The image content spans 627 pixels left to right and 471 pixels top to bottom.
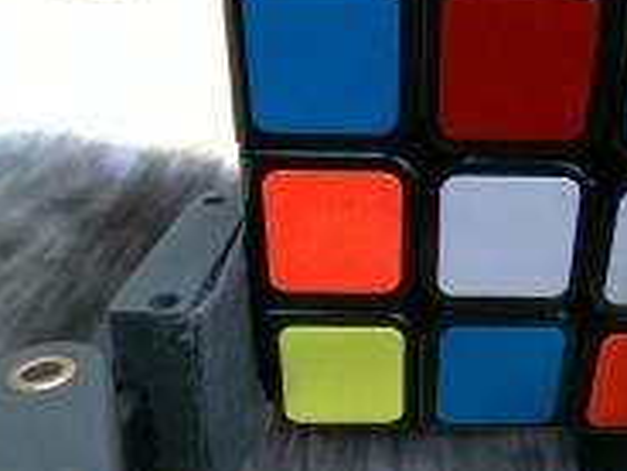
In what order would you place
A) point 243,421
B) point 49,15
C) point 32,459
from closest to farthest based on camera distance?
point 32,459 < point 243,421 < point 49,15

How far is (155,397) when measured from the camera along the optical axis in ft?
0.246

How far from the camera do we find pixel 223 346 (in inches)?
3.17

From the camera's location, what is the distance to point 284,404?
0.096 meters

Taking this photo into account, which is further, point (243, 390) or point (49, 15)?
point (49, 15)

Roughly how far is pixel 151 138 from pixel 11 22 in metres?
0.104

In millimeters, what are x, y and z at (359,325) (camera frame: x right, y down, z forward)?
(6, 11, 89)

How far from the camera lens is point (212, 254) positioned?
0.277ft

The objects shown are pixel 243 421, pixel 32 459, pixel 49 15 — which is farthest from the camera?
pixel 49 15

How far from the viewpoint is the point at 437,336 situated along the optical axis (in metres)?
0.088

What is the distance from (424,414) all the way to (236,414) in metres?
0.024

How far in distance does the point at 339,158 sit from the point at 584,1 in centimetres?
3.0

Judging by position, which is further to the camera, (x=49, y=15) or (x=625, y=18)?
(x=49, y=15)

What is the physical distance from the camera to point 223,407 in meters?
0.081

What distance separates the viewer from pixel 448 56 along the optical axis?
2.90 inches

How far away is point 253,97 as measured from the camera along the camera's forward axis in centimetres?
7.9

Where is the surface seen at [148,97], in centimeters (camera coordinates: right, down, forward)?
(-7.8, -6.7, 36.9)

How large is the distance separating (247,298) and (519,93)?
3.9 centimetres

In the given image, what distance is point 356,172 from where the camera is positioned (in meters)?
0.081

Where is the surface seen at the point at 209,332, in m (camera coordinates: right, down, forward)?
(-0.010, 0.010, 0.075)

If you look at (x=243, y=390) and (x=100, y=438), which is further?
(x=243, y=390)

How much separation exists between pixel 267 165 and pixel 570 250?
0.116 ft

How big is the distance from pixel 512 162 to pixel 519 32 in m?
0.014
